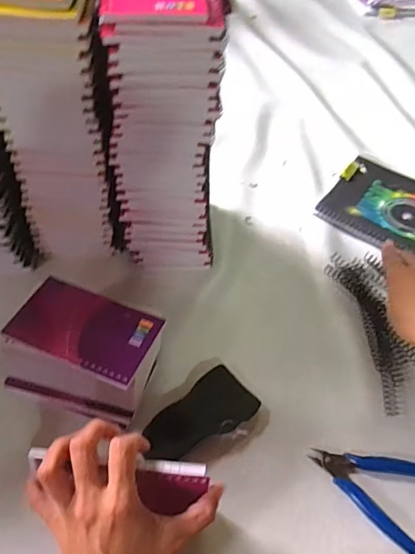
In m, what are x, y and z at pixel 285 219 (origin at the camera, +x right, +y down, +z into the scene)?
(0.105, -0.075, 0.650)

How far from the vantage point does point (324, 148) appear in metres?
0.752

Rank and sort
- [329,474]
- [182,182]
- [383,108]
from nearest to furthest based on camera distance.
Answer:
[329,474], [182,182], [383,108]

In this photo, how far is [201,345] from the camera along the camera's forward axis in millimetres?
512

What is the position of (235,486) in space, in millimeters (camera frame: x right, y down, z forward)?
(25, 189, 420)

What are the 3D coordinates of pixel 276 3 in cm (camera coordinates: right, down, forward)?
(14.7, -58.1, 106.1)

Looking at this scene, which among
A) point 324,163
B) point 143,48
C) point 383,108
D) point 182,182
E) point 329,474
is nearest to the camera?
point 143,48

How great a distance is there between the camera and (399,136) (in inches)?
30.67

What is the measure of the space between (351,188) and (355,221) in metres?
0.063

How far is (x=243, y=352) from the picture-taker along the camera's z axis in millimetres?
508

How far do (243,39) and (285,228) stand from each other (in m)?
0.508

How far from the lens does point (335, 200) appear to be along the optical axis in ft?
2.156

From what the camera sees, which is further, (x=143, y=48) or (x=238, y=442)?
(x=238, y=442)

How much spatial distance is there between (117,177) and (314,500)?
357 millimetres

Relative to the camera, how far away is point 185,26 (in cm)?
37.6

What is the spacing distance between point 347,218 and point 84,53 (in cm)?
39.3

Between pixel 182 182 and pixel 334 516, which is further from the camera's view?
pixel 182 182

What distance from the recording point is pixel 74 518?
0.324 meters

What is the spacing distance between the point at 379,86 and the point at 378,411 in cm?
63.2

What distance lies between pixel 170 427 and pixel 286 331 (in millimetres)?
174

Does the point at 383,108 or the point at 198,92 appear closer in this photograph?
the point at 198,92

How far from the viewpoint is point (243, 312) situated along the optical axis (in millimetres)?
541

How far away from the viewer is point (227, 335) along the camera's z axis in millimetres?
522
